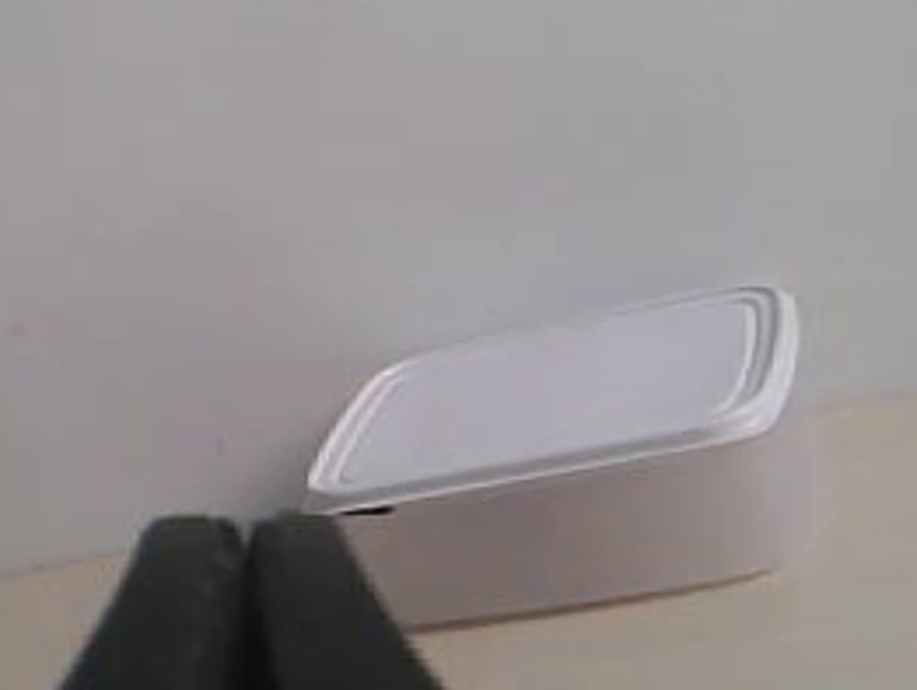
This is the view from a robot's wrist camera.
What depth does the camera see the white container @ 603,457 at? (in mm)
636 mm
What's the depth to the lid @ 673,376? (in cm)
67.5 cm
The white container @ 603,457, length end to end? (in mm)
194 mm
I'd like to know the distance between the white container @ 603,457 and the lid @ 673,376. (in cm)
5.8 cm
